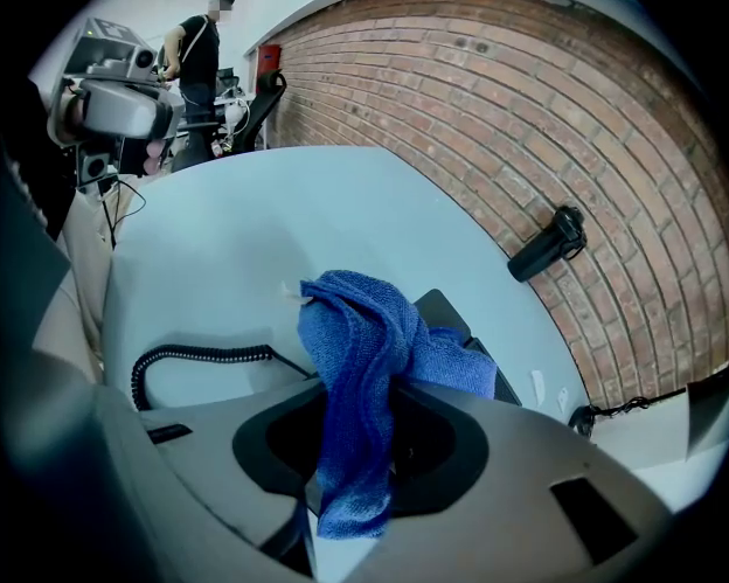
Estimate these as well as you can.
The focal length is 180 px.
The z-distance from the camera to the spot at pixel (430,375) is 9.0cm.
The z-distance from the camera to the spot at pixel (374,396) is 8.3cm.
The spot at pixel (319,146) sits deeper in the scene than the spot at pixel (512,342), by 17.3cm.
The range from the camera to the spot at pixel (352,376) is 8.4cm.
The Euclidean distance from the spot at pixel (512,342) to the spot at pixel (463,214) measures 35.7cm.
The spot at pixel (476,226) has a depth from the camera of 42.4cm.
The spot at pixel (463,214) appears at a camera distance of 43.5cm.
